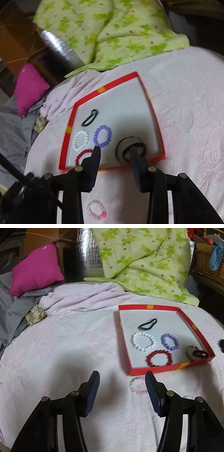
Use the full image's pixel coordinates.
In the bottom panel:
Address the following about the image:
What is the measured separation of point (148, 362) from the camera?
0.730ft

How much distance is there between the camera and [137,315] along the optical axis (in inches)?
14.33

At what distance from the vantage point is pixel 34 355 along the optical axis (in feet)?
0.843

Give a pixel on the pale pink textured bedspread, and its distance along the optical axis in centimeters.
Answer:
(61,348), 27.1 centimeters

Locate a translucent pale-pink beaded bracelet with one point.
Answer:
(137, 386)

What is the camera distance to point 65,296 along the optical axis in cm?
45.7

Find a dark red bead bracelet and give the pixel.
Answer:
(158, 358)

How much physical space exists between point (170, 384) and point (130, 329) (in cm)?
19.0

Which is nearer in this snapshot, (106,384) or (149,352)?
(106,384)

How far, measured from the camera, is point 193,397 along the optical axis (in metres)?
0.153

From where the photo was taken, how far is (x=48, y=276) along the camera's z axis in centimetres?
46.8

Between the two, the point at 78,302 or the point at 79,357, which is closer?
the point at 79,357

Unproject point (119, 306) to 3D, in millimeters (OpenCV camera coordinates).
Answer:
(24, -124, 372)

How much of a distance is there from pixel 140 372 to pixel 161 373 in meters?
0.052

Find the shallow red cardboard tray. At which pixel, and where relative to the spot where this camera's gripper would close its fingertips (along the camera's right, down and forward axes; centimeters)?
(156,371), offset (8.1, 2.4, 7.5)

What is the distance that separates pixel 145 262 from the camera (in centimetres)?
61.8

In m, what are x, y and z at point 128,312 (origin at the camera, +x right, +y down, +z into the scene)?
(0.060, -0.099, 0.376)

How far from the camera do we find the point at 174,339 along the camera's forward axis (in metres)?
0.267

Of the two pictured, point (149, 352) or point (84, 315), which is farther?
point (84, 315)

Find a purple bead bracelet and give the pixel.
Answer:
(170, 342)

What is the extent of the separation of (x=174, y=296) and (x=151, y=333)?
474 mm

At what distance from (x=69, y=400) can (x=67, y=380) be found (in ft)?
0.513

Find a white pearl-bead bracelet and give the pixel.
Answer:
(143, 341)
